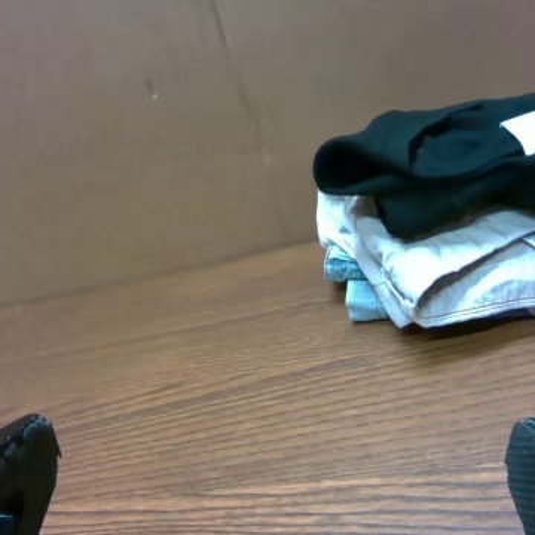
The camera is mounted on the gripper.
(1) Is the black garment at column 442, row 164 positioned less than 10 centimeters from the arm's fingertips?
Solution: no
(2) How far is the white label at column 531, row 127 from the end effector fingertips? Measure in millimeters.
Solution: 323 millimeters
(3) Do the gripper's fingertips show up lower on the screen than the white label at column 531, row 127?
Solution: yes
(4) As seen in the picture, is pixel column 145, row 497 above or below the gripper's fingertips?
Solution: below
